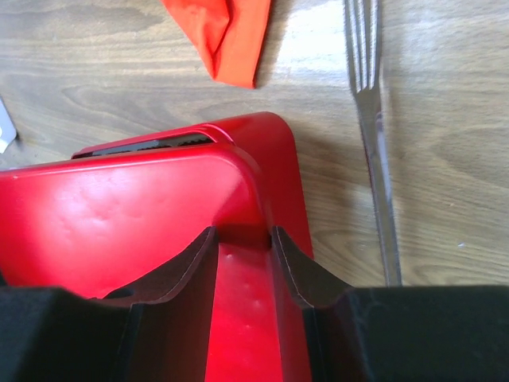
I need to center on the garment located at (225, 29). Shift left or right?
left
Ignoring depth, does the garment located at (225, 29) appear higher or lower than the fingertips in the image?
higher
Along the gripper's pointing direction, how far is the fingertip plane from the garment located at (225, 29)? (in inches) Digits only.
4.4
